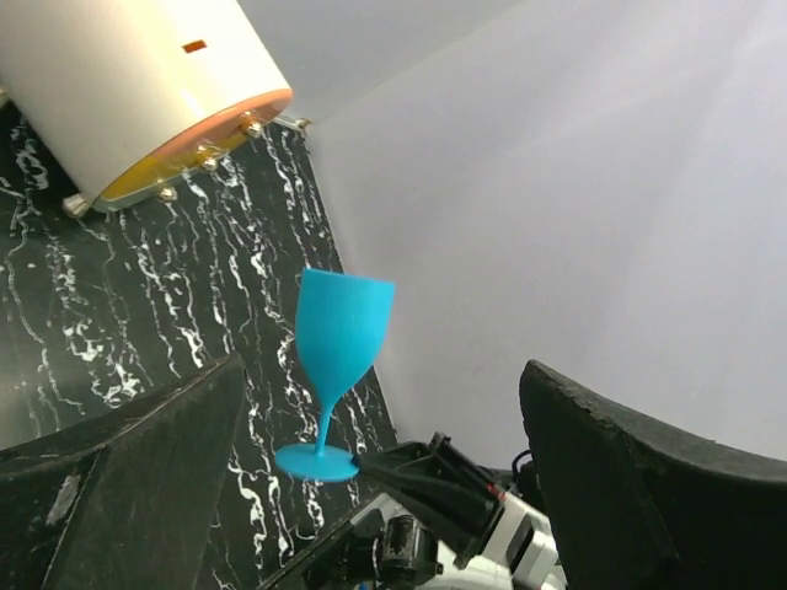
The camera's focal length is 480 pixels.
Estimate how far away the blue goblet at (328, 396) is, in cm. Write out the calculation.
Actual size ≈ 16.4 cm
Edge pixels: (315, 479), (349, 275)
Size in the image = √((349 − 315)² + (479 − 275)²) = 207 px
Distance = focal length × actual size / size in the image = 480 × 16.4 / 207 = 38.0 cm
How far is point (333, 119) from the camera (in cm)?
102.0
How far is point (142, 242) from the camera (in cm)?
58.9
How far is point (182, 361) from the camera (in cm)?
58.5
